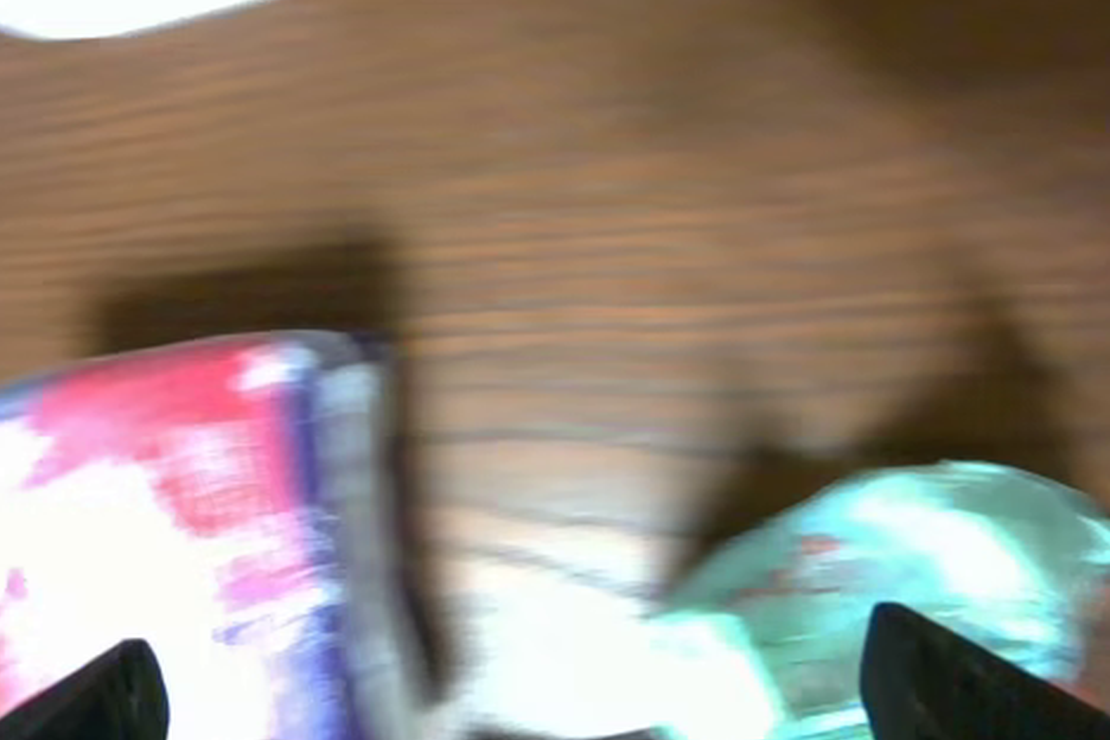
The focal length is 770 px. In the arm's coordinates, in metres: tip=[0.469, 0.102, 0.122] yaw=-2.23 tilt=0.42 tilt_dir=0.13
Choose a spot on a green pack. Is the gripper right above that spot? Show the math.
Green pack: pixel (964, 539)
Where the gripper would land: (631, 471)
Gap right in the picture ≈ 0.076 m
Gap up in the picture ≈ -0.004 m
Picture right, in the arm's axes = (cos(yaw), sin(yaw)) = (cos(-2.23), sin(-2.23)) = (-0.612, -0.790)
Picture up, in the arm's axes = (-sin(yaw), cos(yaw)) = (0.790, -0.612)
Move = gap right × picture right + gap up × picture up = 0.076 × (-0.612, -0.790) + (-0.004) × (0.790, -0.612) = (-0.050, -0.058) m
Goal = tip + move = (0.469, 0.102) + (-0.050, -0.058) = (0.419, 0.044) m
Length of the move = √((-0.050)² + (-0.058)²) = 0.077 m
Lined up (within 0.02 m)? 0.077 ≥ 0.02, so no
